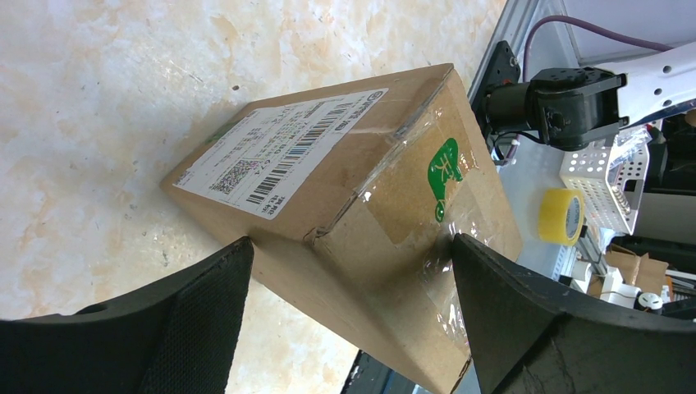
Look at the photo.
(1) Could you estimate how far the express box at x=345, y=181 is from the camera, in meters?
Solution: 0.116
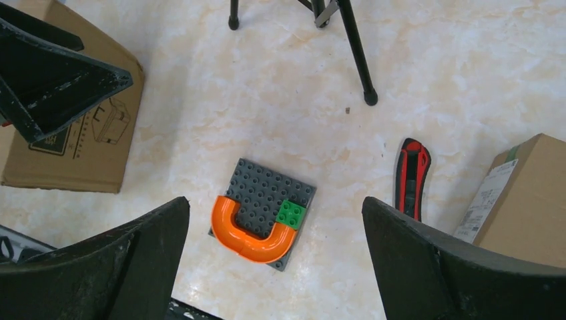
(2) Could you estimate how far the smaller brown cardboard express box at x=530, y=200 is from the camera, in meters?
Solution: 0.270
